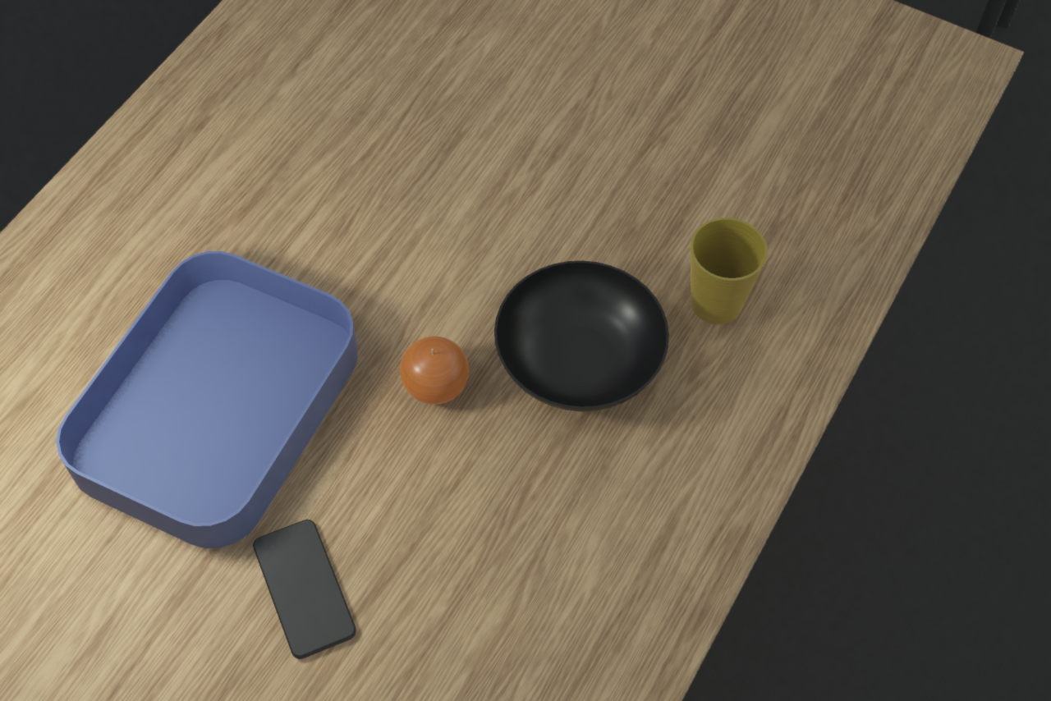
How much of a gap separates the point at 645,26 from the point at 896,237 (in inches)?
18.04

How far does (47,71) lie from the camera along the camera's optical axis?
2790mm

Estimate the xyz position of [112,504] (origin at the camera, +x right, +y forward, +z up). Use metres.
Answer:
(-0.450, 1.532, -0.167)

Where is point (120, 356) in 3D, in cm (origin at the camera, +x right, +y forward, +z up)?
(-45.8, 159.1, -0.7)

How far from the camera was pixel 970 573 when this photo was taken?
2256mm

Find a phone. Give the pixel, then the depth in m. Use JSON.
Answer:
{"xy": [304, 588], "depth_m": 1.485}

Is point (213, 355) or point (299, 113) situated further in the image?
point (299, 113)

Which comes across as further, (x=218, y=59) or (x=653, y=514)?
(x=218, y=59)

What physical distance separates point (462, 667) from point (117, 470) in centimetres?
44.6

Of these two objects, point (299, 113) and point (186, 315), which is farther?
point (299, 113)

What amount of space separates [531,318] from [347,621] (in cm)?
41.8

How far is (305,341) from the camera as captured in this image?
1650mm

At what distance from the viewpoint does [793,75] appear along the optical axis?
1876mm

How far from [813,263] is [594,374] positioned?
0.316 meters

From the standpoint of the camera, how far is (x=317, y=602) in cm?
147.8

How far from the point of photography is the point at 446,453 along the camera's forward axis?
1.579 m

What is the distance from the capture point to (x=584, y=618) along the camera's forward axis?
4.856 ft

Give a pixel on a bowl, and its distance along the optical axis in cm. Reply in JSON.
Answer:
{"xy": [581, 336], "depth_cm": 165.6}

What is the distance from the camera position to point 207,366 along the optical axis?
163.1 cm
